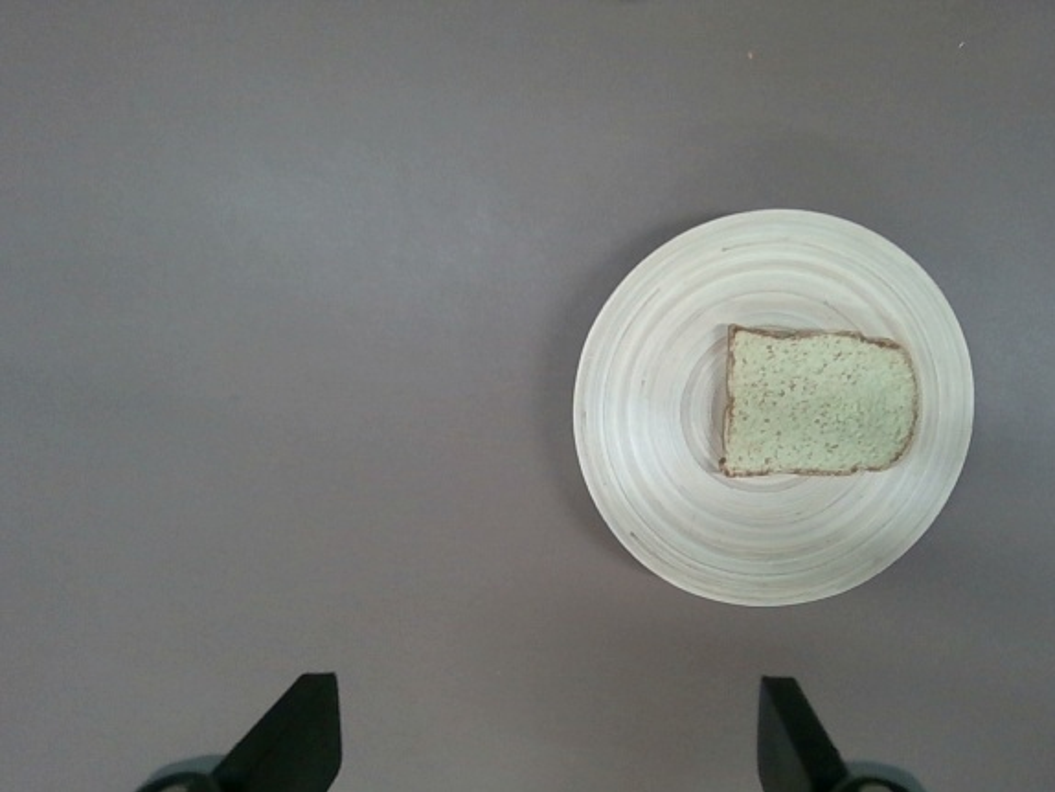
between the plate at [774, 541] and the slice at [822, 403], the smaller one irl is the slice.
The way the slice at [822, 403] must go, vertically in the frame, to land at the plate at [774, 541] is down.
To sit at the horizontal centre of the frame, the plate at [774, 541] should move left.
